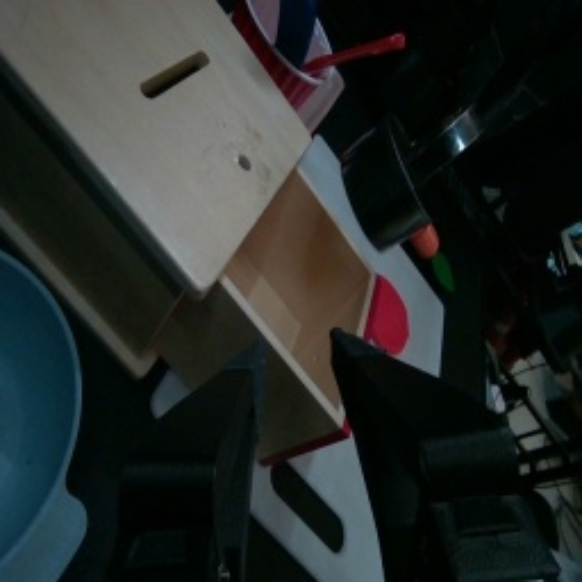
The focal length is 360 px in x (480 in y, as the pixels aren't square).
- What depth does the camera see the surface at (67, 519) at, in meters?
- 0.152 meters
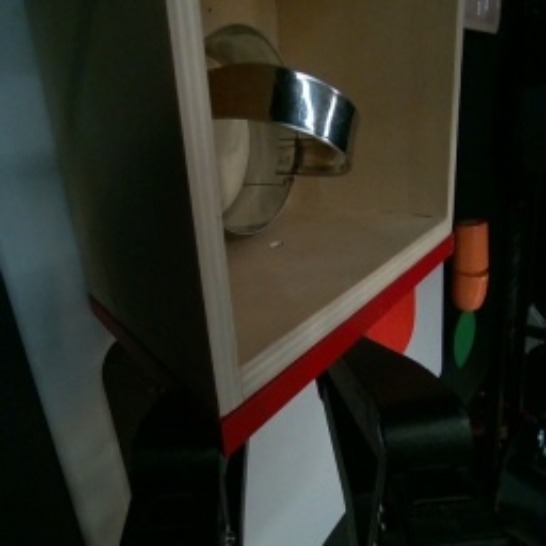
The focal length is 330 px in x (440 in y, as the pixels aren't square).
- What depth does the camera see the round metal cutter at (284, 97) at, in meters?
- 0.109 meters
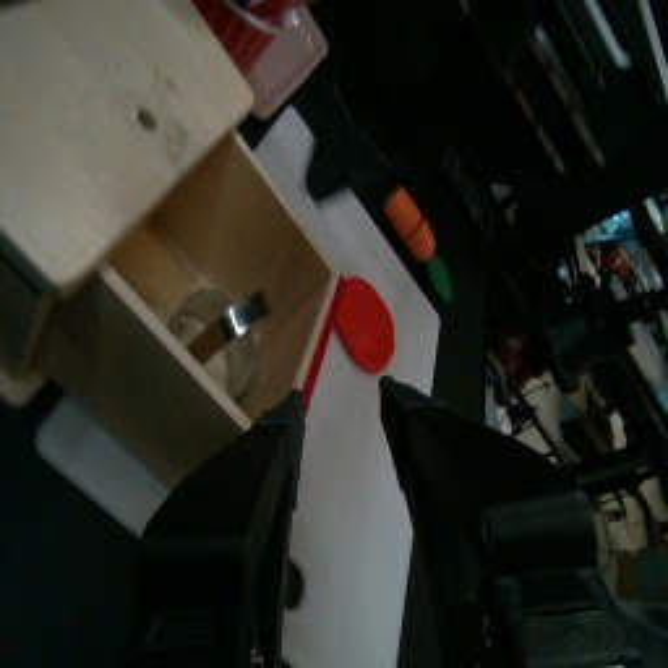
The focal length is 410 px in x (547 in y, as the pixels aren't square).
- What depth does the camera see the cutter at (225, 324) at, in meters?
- 0.214 meters
